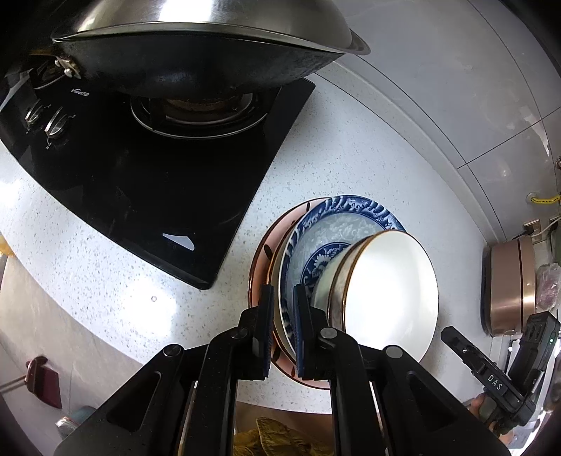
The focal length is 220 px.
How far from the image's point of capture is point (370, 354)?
72 millimetres

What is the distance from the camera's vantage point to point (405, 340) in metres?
0.15

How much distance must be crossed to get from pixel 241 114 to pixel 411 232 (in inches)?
13.05

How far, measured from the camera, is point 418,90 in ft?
1.10

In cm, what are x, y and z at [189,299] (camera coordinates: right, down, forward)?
(-8.9, 6.0, 18.7)

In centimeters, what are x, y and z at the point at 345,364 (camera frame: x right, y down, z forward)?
(2.1, 4.3, 6.1)

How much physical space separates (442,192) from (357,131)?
1.014 feet

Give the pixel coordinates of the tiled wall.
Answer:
(456,88)

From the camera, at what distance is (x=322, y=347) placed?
76mm

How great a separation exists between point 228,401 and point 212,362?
0.02 metres

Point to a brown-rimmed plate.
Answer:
(261, 253)

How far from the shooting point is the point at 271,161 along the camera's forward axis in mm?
255

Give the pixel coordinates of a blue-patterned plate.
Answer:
[351,210]

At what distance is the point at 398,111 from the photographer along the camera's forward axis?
40.1 centimetres

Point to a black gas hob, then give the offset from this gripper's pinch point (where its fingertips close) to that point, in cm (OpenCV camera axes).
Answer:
(158,175), offset (-13.3, -10.0, 6.8)

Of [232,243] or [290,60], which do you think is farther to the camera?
[232,243]

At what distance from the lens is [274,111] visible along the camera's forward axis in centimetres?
27.9

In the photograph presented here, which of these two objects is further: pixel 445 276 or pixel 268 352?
pixel 445 276

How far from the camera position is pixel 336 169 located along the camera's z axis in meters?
0.30

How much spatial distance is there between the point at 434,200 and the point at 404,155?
0.13 m

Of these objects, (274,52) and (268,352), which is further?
(274,52)

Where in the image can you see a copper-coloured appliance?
[512, 284]

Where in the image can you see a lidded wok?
[196, 49]
